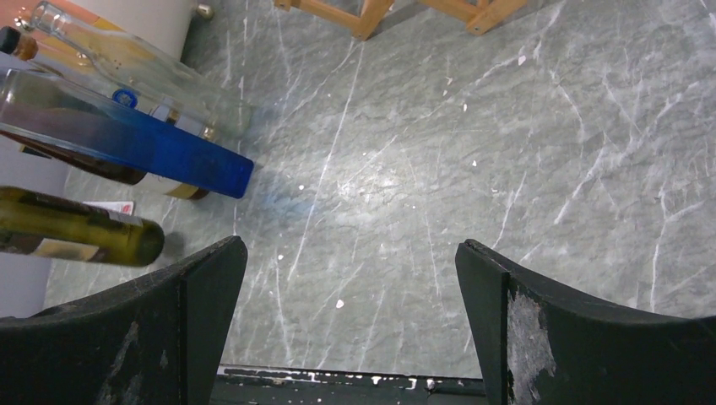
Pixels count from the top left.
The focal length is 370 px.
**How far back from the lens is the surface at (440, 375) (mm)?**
358 mm

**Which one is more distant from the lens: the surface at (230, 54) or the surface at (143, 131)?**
the surface at (230, 54)

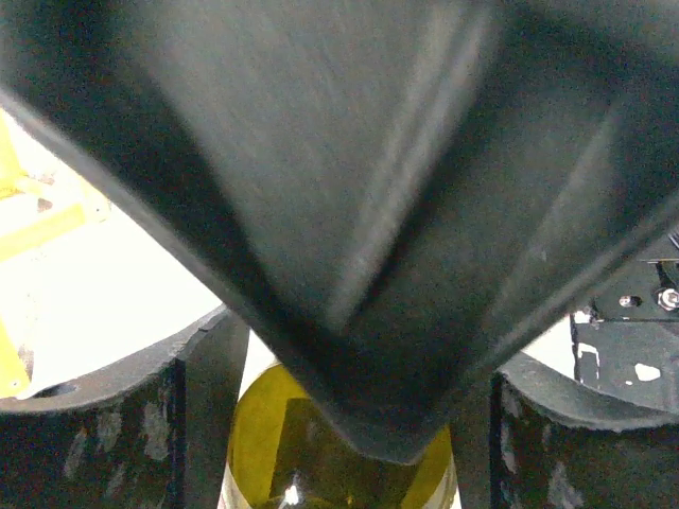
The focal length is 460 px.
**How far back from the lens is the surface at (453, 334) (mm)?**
63 mm

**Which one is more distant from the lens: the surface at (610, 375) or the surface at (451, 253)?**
the surface at (610, 375)

